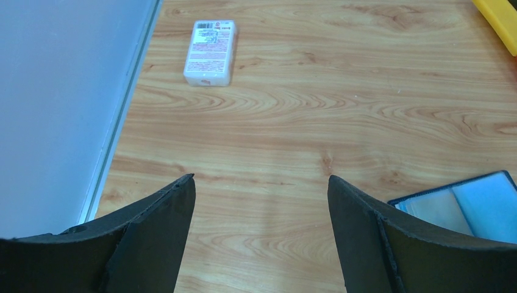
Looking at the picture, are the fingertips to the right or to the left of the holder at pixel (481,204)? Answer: left
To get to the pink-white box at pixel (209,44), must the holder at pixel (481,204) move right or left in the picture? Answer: left
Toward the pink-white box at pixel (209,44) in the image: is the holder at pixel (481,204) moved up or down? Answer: up
